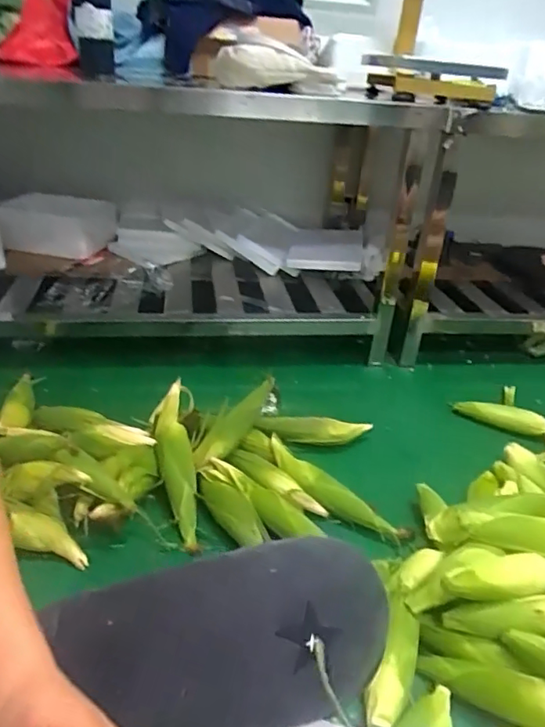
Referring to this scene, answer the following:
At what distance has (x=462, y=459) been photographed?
1316mm

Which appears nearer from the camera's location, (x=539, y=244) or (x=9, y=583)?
(x=9, y=583)

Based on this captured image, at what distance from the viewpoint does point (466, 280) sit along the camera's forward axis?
6.970ft

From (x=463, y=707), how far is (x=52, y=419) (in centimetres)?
100.7

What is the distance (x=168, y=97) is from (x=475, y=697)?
4.459 ft

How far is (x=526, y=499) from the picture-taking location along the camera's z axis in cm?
102.6

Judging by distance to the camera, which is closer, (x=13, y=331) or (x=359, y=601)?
(x=359, y=601)

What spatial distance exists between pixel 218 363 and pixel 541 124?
108.0 cm

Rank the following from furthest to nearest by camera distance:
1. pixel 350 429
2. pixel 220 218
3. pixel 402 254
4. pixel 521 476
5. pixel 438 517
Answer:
1. pixel 402 254
2. pixel 220 218
3. pixel 350 429
4. pixel 521 476
5. pixel 438 517

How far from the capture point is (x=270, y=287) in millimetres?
1992

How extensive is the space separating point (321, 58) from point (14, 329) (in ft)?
4.002

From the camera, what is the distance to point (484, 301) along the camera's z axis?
2053 millimetres

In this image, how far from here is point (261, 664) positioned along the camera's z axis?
1.354 ft

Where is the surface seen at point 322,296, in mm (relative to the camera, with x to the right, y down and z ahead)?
(178, -240, 1953)

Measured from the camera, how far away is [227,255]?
202.7cm

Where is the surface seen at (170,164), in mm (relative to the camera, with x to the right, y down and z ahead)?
(-346, -674, 1840)

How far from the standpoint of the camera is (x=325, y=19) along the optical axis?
1.782 meters

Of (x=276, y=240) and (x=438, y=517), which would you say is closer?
(x=438, y=517)

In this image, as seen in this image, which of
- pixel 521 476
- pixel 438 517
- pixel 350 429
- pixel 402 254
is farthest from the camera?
pixel 402 254

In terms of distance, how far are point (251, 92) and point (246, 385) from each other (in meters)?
0.779

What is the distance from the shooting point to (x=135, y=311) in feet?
5.291

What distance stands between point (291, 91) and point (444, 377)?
3.167 ft

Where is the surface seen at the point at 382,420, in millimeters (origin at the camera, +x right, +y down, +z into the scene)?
(302, 156, 1496)
